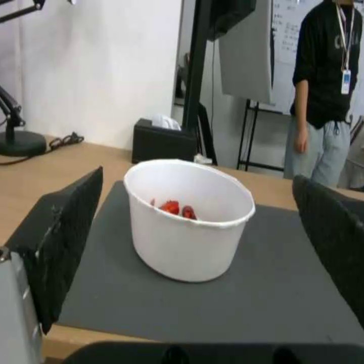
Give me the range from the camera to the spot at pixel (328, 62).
166.1 centimeters, roughly.
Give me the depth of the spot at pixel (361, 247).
8.6 centimeters, roughly.
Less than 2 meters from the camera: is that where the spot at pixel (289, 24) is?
nope
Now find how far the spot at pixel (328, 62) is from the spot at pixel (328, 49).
Approximately 6.3 centimeters.
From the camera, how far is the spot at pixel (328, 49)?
That's 164.3 centimeters.
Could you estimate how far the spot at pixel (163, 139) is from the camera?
78.1 centimeters.
